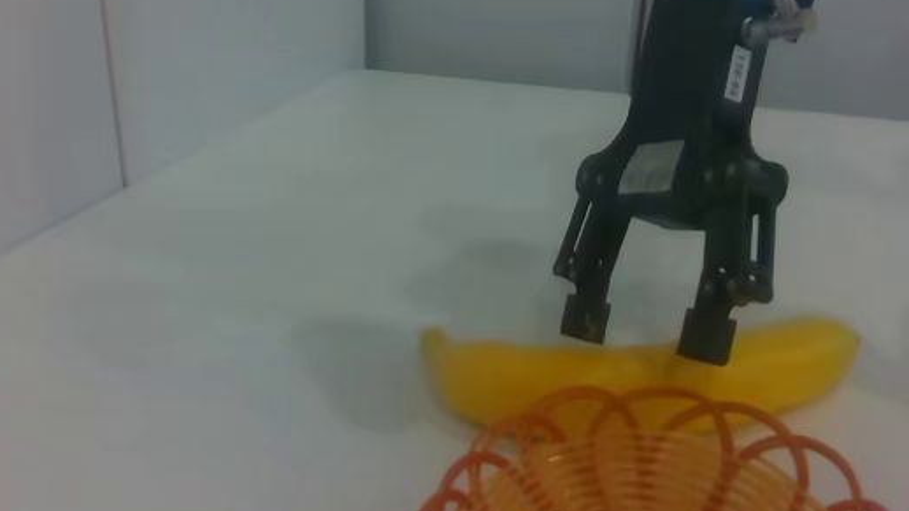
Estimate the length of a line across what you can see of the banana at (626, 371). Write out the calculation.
Physical span: about 18.2 cm
Edge pixels: (435, 377), (852, 365)
Span in the image = sqrt((852 - 435)^2 + (377 - 365)^2) = 417 px
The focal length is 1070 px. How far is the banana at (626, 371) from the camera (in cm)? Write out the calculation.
Distance from the camera = focal length * physical span / span in the image = 1070 * 18.2 / 417 = 46.7 cm
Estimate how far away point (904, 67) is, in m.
0.848
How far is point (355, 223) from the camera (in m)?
0.667
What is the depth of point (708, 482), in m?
0.368
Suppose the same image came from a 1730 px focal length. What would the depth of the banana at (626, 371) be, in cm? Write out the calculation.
Distance from the camera = focal length * physical span / span in the image = 1730 * 18.2 / 417 = 75.5 cm
